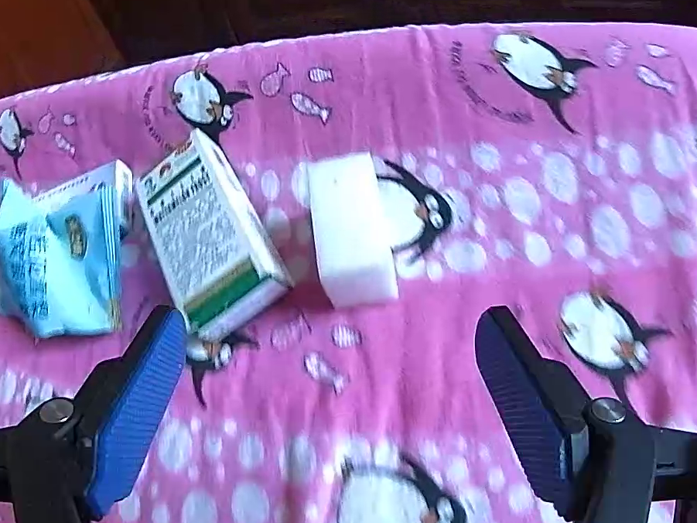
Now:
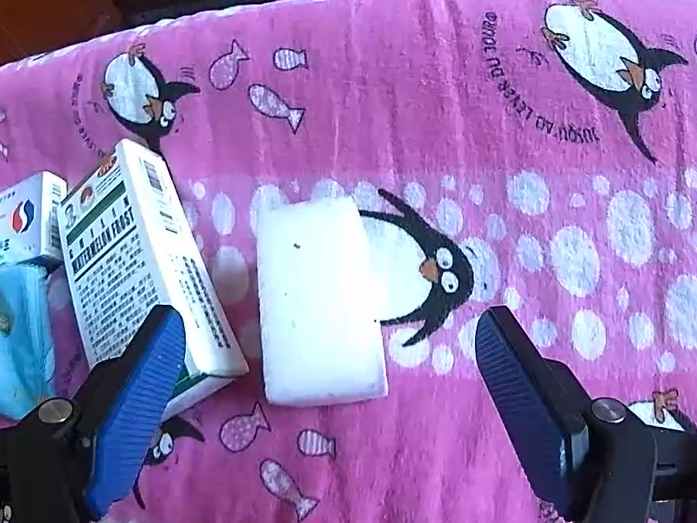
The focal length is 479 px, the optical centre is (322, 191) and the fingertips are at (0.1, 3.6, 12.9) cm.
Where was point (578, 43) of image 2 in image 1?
[517, 58]
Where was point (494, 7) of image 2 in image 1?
[459, 38]
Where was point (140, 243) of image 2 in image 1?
[216, 195]
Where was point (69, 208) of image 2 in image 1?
[148, 180]
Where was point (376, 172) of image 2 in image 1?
[382, 148]
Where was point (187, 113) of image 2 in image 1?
[242, 114]
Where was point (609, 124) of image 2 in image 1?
[540, 109]
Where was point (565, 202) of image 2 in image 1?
[512, 161]
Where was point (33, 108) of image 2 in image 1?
[105, 113]
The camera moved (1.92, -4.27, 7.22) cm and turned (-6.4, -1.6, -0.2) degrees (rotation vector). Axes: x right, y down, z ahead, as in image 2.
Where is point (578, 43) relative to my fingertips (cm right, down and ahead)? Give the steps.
Same point in image 1: (517, 58)
Lens distortion: significant, but it mostly cancels in the depth
Without the rotation = (517, 58) rotated by (6.4, 1.6, 0.2) degrees = (541, -3)
Disparity in y = -3 - 43 = -46 px
Pixels from centre = -3 - 191 = -194 px
Depth = (focal length · move down - pixels from centre · move ahead) / disparity = (479 · (-4.27) - (-194) · 7.22) / (-46) = (-2045.33 - (-1400.68)) / (-46) = -644.65 / (-46) = 14.0 cm
Right of the camera ≈ 8.6 cm
Down from the camera ≈ -5.0 cm
Offset = (right, down, depth) - fingertips = (8.6, -5.0, 14.0) - (0.1, 3.6, 12.9) = (8.5, -8.6, 1.1) cm
Is that point where the fingertips would close? no
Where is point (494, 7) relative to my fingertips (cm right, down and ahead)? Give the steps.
Same point in image 1: (459, 38)
Lens distortion: significant, but it mostly cancels in the depth
Without the rotation = (459, 38) rotated by (6.4, 1.6, 0.2) degrees = (481, -25)
Disparity in y = -25 - 7 = -32 px
Pixels from centre = -25 - 191 = -216 px
Depth = (focal length · move down - pixels from centre · move ahead) / disparity = (479 · (-4.27) - (-216) · 7.22) / (-32) = (-2045.33 - (-1559.52)) / (-32) = -485.81 / (-32) = 15.2 cm
Right of the camera ≈ 6.1 cm
Down from the camera ≈ -6.5 cm
Offset = (right, down, depth) - fingertips = (6.1, -6.5, 15.2) - (0.1, 3.6, 12.9) = (6.0, -10.1, 2.3) cm
Is that point where the fingertips would close? no
